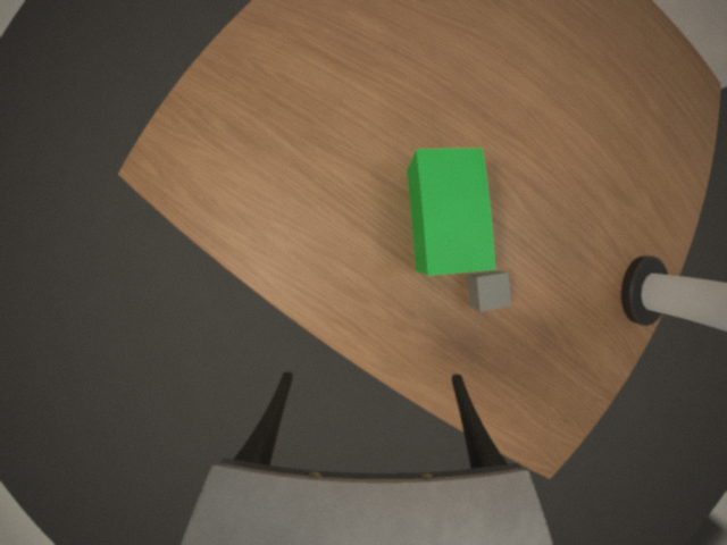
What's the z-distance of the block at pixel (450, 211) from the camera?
24.8 centimetres or so.

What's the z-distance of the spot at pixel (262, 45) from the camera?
30.7 centimetres or so.

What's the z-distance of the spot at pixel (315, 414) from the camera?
118.0 centimetres or so.

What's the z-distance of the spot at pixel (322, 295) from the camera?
32.2 centimetres or so.

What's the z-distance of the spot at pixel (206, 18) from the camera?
108.7 centimetres or so.

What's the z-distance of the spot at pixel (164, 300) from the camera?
116.5 centimetres or so.

